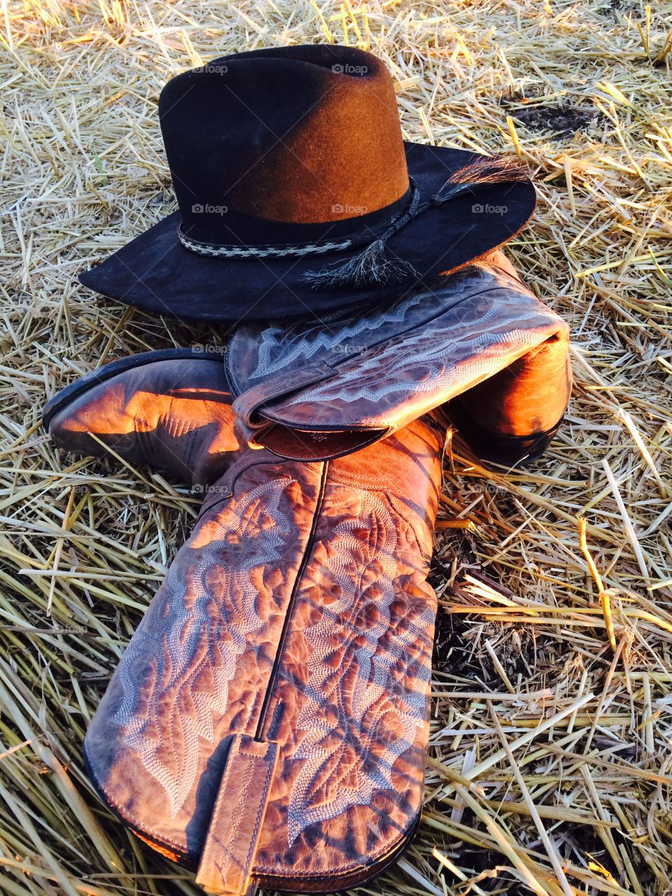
<question>What depth does the camera see the cowboy boot located at (409, 369) at?</question>
<answer>63.8 centimetres.</answer>
<question>How long is it, the hat brim?</question>
<answer>Somewhere around 36.0 centimetres.</answer>
<question>Estimate the hat crown's real width, not how big it looks in the image.</question>
<answer>Just about 17.8 centimetres.</answer>
<question>Guess the length of the black felt hat located at (306, 195).</question>
<answer>35.3 centimetres.</answer>
